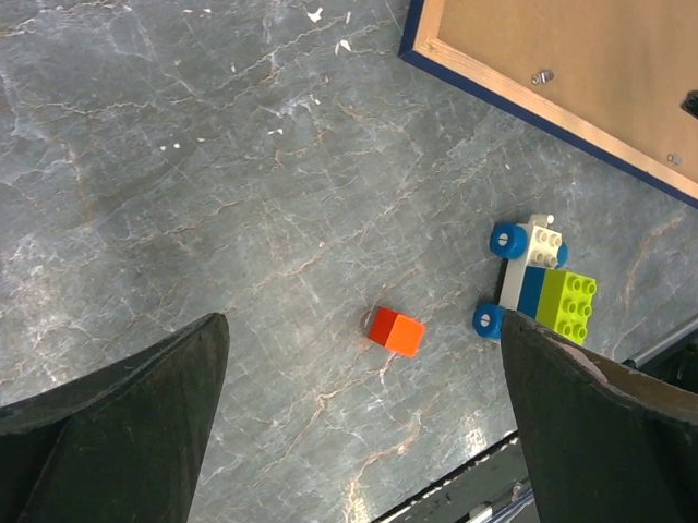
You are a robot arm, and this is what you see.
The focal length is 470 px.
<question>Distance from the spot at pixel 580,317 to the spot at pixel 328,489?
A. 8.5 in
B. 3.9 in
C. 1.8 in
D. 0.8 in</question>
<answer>A</answer>
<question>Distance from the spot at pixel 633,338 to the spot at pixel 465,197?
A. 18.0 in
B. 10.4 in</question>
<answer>B</answer>
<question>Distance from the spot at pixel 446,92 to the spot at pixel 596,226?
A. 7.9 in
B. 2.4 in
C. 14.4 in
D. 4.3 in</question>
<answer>A</answer>
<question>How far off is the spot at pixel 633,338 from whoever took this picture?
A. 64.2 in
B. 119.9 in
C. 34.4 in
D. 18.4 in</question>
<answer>D</answer>
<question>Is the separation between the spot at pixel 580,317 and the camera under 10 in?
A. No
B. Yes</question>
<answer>A</answer>
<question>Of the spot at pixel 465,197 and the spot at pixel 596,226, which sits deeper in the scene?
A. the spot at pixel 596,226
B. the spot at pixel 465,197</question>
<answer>A</answer>
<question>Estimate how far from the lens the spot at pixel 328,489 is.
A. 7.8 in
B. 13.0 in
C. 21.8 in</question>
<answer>B</answer>
